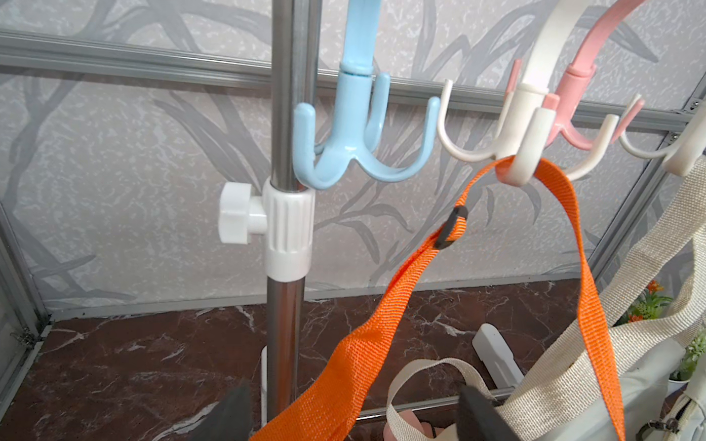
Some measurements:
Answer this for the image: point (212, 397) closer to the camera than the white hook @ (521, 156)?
Nope
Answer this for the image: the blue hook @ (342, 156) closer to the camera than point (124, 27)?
Yep
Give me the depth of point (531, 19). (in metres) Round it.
0.52m
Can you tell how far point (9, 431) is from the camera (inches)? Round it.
17in
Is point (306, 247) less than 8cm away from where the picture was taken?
Nope
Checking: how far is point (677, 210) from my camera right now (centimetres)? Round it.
22cm
